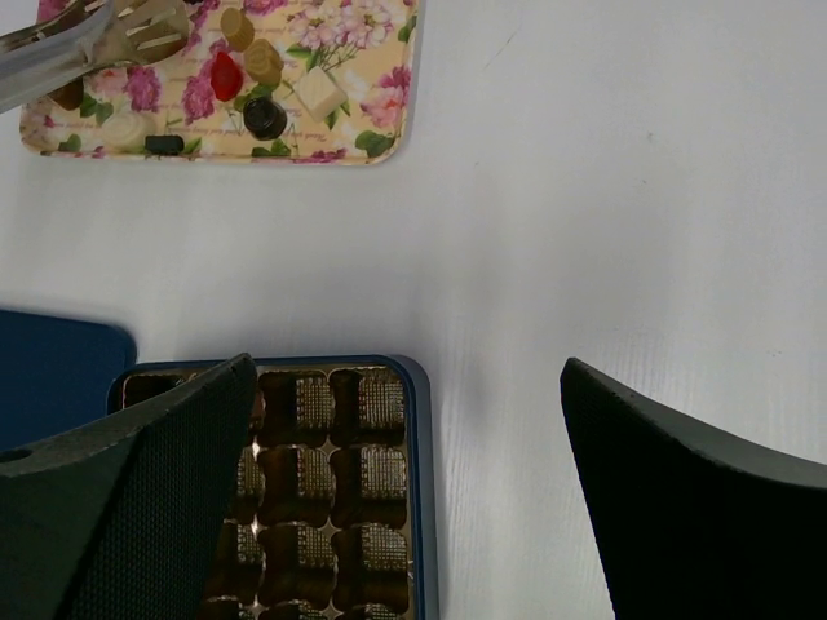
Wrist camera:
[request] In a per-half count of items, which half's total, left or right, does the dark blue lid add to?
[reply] Left
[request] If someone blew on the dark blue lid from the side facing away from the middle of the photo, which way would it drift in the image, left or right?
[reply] Right
